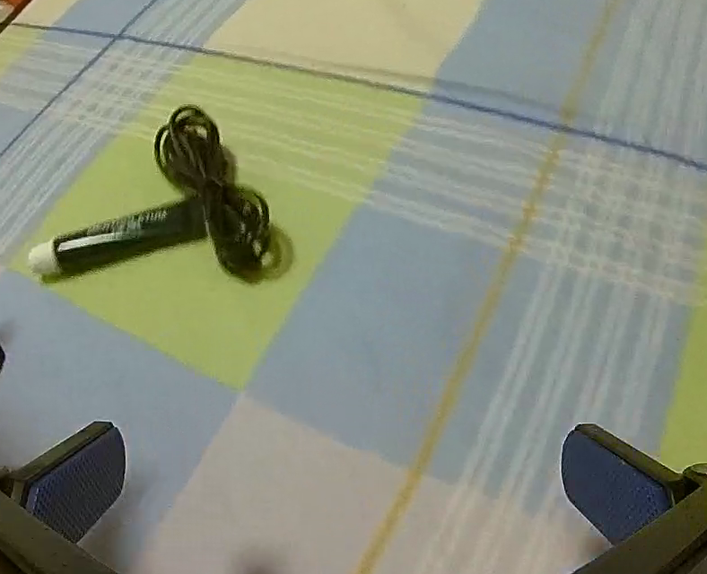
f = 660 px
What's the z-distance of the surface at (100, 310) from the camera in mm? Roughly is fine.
It's about 276 mm away.
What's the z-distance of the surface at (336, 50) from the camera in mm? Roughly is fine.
It's about 355 mm away.
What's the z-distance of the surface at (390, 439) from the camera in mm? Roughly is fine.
It's about 227 mm away.
